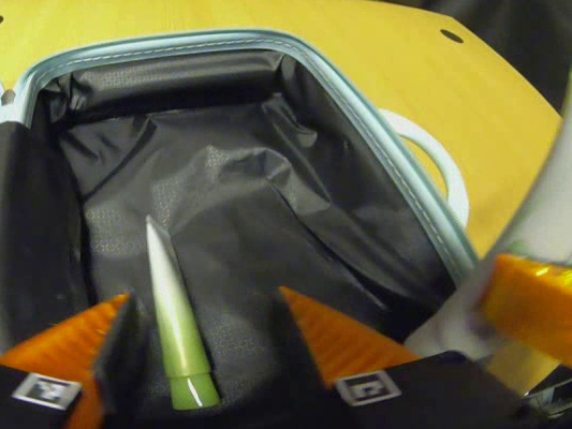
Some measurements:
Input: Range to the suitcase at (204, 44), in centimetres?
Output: 22.8 cm
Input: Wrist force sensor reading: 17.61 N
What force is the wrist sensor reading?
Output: The wrist force sensor reads 17.61 N.
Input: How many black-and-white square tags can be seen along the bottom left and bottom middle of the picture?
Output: Two
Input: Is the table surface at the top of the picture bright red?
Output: No, it is yellow.
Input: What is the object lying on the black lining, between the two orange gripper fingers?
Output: A green and white marker-like object
